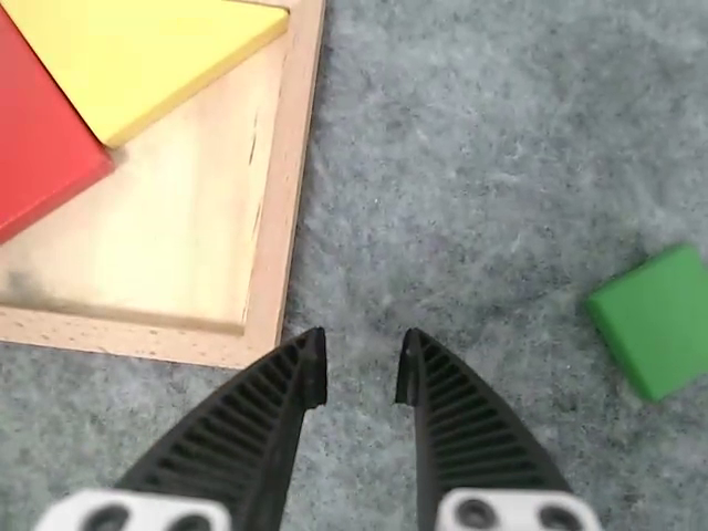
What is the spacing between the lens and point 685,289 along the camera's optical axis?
157mm

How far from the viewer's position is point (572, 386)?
16.2cm

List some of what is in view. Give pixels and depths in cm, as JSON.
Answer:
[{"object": "green square", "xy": [652, 322], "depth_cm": 15.6}]

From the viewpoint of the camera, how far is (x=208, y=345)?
151 mm

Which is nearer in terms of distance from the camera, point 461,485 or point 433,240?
point 461,485

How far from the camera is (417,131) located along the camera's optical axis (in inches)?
6.56

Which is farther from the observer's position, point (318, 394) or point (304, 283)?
point (304, 283)

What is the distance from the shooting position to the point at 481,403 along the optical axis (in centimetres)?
10.1

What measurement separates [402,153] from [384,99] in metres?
0.019

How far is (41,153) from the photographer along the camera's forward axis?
0.500 feet

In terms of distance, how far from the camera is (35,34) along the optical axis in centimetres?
15.6

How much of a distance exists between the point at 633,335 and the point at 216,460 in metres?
0.131

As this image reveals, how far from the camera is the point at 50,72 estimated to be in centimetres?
15.5

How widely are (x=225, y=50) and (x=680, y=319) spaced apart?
6.48 inches

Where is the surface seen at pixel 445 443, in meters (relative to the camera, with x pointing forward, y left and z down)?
(0.091, -0.017, 0.033)

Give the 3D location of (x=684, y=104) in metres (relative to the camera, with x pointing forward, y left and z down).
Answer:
(0.170, -0.114, -0.053)

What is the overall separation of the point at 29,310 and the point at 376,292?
0.347 ft

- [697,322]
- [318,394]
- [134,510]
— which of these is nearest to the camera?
[134,510]
